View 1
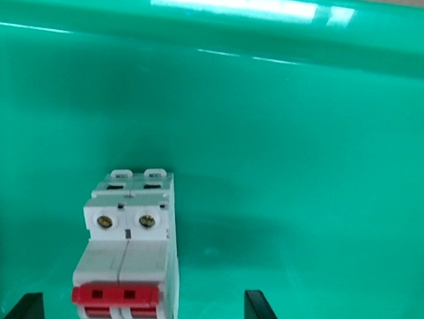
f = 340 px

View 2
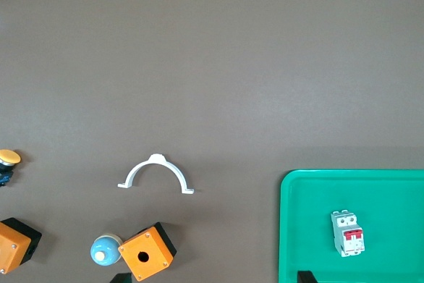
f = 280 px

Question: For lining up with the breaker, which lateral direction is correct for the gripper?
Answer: Right

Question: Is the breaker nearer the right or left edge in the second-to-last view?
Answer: Left

